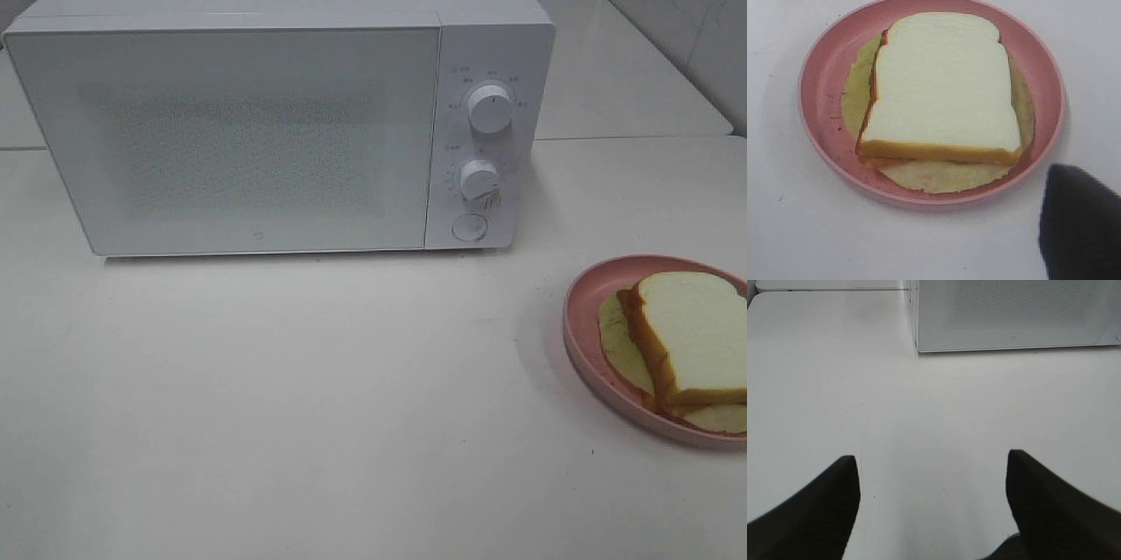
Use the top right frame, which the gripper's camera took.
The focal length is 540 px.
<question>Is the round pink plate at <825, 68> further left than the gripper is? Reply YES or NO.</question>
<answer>YES</answer>
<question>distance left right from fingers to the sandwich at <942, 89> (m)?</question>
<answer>right by 0.043 m</answer>
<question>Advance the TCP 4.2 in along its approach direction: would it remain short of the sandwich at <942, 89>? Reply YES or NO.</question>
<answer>YES</answer>
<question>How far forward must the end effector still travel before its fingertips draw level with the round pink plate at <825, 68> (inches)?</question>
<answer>around 13.0 in</answer>
